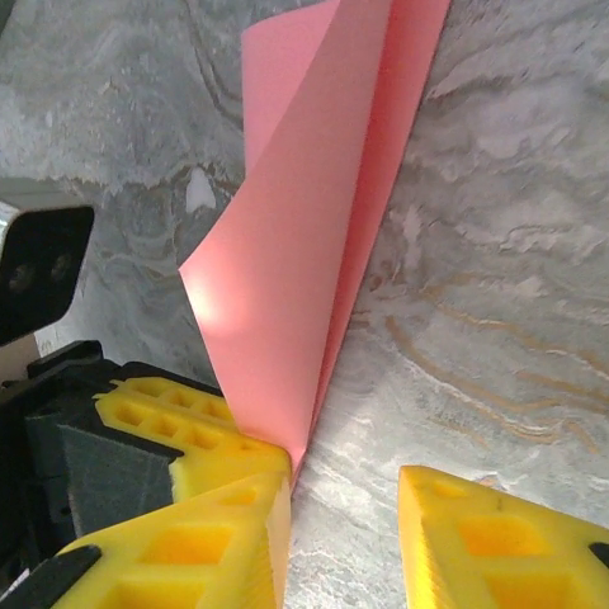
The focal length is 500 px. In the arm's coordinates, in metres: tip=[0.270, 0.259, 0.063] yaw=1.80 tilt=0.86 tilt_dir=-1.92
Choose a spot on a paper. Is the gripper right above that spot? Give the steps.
Paper: at (300, 279)
Spot straight below the gripper: (469, 438)
Offset right in the image ≈ -0.034 m
Offset up in the image ≈ 0.042 m
Image right, in the arm's axes = (cos(yaw), sin(yaw)) = (cos(1.80), sin(1.80)) = (-0.227, 0.974)
Image up, in the arm's axes = (-sin(yaw), cos(yaw)) = (-0.974, -0.227)
Move = offset right × image right + offset up × image up = -0.034 × (-0.227, 0.974) + 0.042 × (-0.974, -0.227) = (-0.033, -0.043) m
Goal = tip + move = (0.270, 0.259) + (-0.033, -0.043) = (0.237, 0.216) m
Length of the move = √((-0.033)² + (-0.043)²) = 0.054 m
Lined up (within 0.02 m)? 0.054 ≥ 0.02, so no
